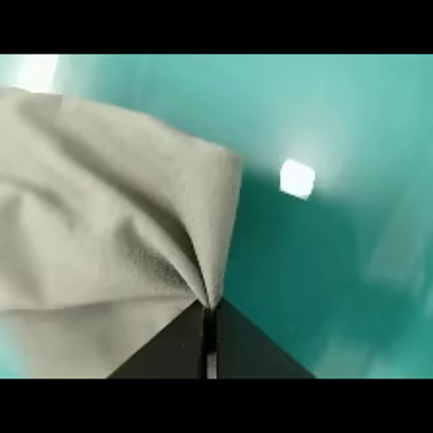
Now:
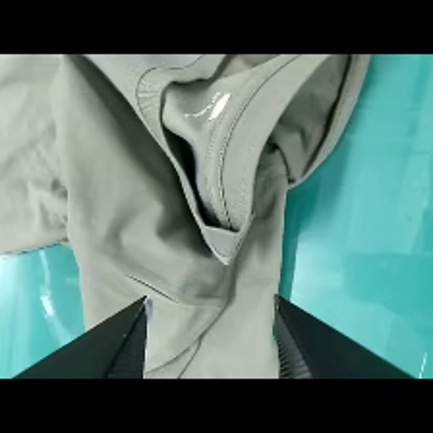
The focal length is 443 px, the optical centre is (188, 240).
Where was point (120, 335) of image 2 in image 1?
on the gripper
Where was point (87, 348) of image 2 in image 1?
on the gripper
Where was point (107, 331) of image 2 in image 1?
on the gripper
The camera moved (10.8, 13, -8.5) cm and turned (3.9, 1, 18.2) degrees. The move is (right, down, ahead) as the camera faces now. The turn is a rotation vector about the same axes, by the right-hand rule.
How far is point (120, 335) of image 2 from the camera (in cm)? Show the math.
Same point in image 1: it moves with the camera, so can't triangulate
Depth by eye: about 13.0 cm
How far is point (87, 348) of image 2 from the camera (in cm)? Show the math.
Same point in image 1: it moves with the camera, so can't triangulate
Depth by eye: about 12.0 cm
